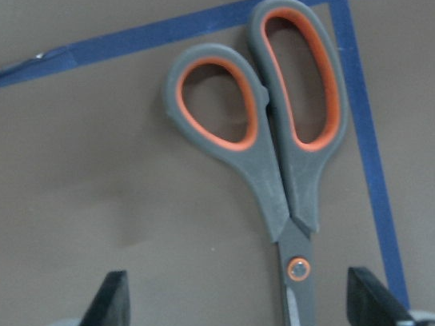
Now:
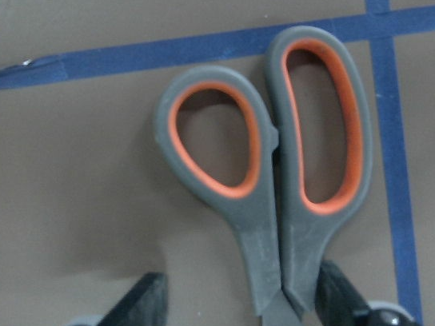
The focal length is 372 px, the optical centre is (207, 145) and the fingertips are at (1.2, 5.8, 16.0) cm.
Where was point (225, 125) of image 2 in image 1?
[221, 91]
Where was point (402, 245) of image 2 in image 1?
[372, 171]
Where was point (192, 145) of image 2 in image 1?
[197, 113]
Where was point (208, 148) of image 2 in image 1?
[210, 113]
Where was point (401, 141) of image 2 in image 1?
[363, 85]
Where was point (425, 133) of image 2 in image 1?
[382, 76]
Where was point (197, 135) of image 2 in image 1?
[200, 104]
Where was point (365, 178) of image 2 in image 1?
[343, 116]
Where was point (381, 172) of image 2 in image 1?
[350, 112]
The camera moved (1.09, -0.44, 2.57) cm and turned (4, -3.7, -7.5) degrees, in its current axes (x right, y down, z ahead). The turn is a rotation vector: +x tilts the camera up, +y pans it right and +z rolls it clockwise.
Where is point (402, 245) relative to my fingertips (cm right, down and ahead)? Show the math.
In image 1: (372, 171)
Lens distortion: small
With the camera's turn undone = (372, 171) rotated by (-4, 3.7, 7.5) degrees = (397, 222)
Disparity in y = 222 - 245 = -23 px
Pixels from centre = 222 - 145 = 77 px
Depth = (focal length * move down - pixels from centre * move ahead) / disparity = (372 * (-0.44) - 77 * 2.57) / (-23) = (-163.68 - 197.89) / (-23) = -361.57 / (-23) = 15.7 cm
Right of the camera = (x - centre x) * depth / focal length = (402 - 207) * 15.7 / 372 = 8.2 cm
Down from the camera = (y - centre y) * depth / focal length = (245 - 145) * 15.7 / 372 = 4.2 cm
From the fingertips = (right, down, depth) - fingertips = (8.2, 4.2, 15.7) - (1.2, 5.8, 16.0) = (7.0, -1.6, -0.3) cm
Between the fingers? no
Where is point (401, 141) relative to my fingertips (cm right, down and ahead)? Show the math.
In image 1: (363, 85)
Lens distortion: small
With the camera's turn undone = (363, 85) rotated by (-4, 3.7, 7.5) degrees = (396, 133)
Disparity in y = 133 - 141 = -8 px, too small to triangulate
Depth ~ 15.1 cm
Right of the camera = (x - centre x) * depth / focal length = (401 - 207) * 15.1 / 372 = 7.9 cm
Down from the camera = (y - centre y) * depth / focal length = (141 - 145) * 15.1 / 372 = -0.2 cm
From the fingertips = (right, down, depth) - fingertips = (7.9, -0.2, 15.1) - (1.2, 5.8, 16.0) = (6.7, -6.0, -0.9) cm
Between the fingers? no
